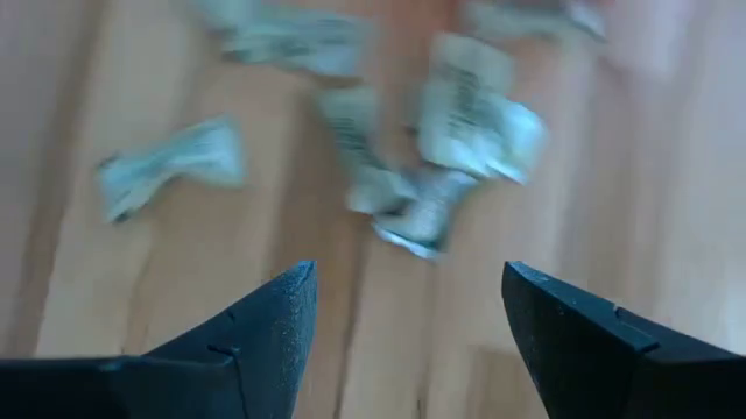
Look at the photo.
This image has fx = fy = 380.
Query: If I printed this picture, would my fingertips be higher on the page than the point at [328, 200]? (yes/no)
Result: No.
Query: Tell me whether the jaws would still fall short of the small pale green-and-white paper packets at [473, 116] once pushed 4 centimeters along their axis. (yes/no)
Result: yes
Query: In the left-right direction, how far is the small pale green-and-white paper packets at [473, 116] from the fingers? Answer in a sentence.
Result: The side offset from the fingertips to the small pale green-and-white paper packets at [473, 116] works out to 3.1 centimeters right.
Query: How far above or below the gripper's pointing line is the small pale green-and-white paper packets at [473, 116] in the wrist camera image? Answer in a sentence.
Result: Seen from the wrist camera, the small pale green-and-white paper packets at [473, 116] sits off the gripper axis vertically, at 3.6 centimeters up.
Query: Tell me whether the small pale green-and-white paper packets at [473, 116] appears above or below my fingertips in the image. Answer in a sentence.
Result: In the image, the small pale green-and-white paper packets at [473, 116] is above the fingertips.
